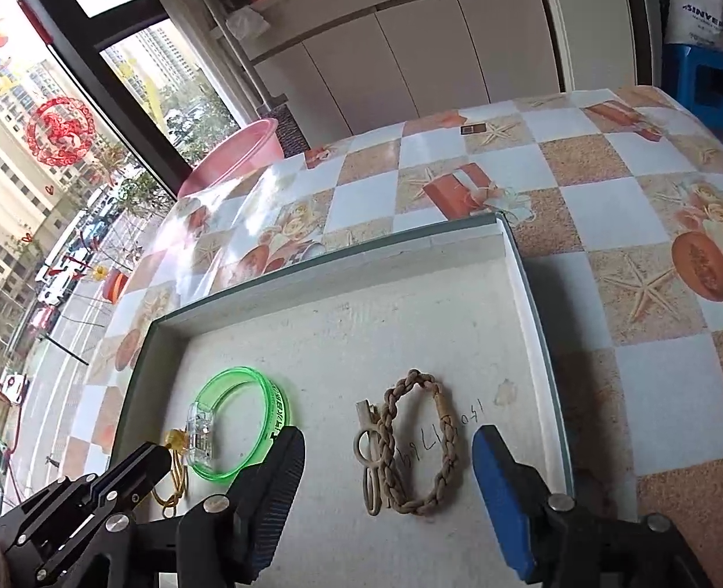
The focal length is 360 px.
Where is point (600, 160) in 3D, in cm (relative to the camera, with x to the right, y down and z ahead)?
(18.2, -11.3, 22.1)

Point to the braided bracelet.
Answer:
[426,442]

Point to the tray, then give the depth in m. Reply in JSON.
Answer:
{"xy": [530, 320], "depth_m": 0.147}

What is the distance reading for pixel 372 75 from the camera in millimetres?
1193

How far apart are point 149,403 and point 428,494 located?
237mm

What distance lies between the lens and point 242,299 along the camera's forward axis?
0.253 meters

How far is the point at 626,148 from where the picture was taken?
8.55 inches

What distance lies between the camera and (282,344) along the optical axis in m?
0.236

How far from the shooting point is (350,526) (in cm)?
14.3

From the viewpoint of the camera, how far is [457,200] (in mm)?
257

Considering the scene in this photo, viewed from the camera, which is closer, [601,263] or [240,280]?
[601,263]

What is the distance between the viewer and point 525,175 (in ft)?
0.804

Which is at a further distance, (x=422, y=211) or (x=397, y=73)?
(x=397, y=73)

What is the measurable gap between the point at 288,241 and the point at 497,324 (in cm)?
20.4

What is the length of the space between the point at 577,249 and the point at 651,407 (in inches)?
4.11

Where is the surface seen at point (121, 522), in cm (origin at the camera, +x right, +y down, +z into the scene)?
(-6.2, 5.3, 6.1)

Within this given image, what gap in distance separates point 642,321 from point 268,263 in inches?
11.15

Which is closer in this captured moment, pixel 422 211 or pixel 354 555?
pixel 354 555

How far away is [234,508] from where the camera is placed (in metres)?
0.071
